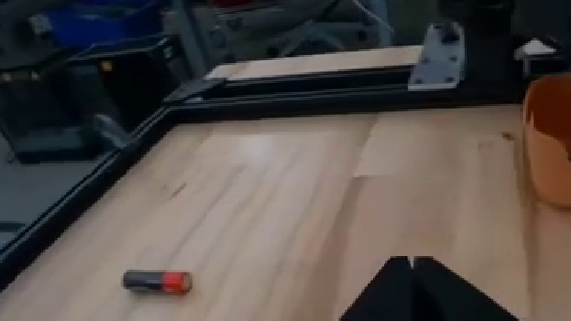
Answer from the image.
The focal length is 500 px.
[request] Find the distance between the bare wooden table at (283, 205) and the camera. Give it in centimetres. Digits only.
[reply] 41.2
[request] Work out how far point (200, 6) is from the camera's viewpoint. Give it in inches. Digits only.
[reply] 143.8
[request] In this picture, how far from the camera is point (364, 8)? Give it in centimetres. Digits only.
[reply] 288.7
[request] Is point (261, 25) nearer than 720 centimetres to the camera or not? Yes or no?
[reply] Yes
